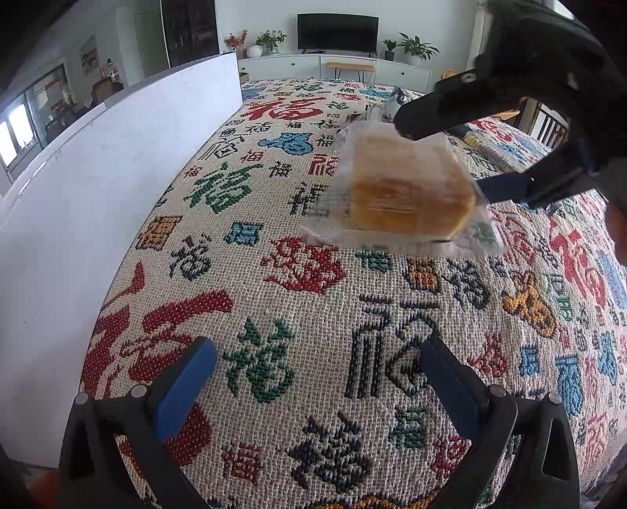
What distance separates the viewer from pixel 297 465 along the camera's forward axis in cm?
7.9

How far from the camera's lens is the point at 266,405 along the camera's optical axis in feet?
0.31

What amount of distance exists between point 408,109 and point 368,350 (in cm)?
11.2

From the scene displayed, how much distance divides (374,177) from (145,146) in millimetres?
178

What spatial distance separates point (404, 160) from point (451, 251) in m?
0.07

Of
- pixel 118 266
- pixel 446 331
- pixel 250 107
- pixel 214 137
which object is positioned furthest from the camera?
pixel 250 107

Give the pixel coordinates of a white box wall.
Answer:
[98,188]

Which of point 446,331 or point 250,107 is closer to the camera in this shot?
point 446,331

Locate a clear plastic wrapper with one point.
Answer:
[408, 192]

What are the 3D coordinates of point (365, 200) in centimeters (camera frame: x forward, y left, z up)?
(12.4, -2.6, 3.7)

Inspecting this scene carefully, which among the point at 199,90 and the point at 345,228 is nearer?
the point at 345,228

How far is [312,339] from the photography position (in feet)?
0.37

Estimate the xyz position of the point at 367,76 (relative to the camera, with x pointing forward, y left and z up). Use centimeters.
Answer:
(188.6, -52.9, 202.6)

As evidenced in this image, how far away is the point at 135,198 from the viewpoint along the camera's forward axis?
0.14 metres

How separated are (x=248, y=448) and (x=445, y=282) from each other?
0.14 metres

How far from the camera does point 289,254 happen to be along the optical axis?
0.14 metres

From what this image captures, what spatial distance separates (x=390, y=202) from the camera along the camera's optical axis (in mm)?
122

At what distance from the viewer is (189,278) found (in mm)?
132

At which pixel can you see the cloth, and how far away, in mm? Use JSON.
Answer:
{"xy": [314, 294], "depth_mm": 128}

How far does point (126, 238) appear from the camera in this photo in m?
0.14
